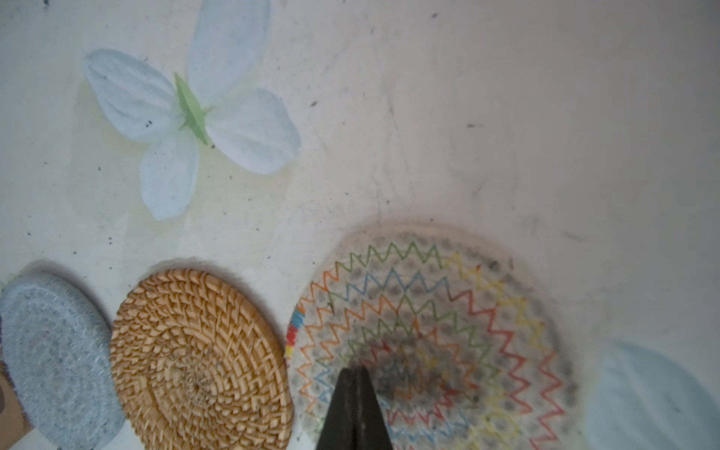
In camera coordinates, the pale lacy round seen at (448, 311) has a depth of 8.6 centimeters.
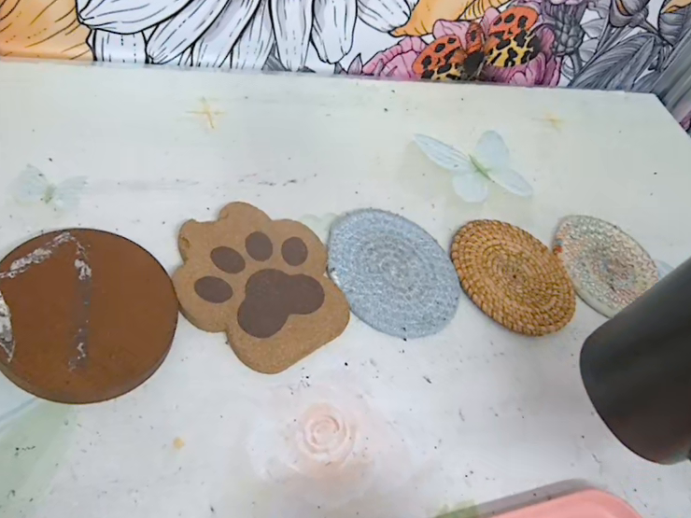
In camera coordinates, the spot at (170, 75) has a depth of 52.7 centimeters.
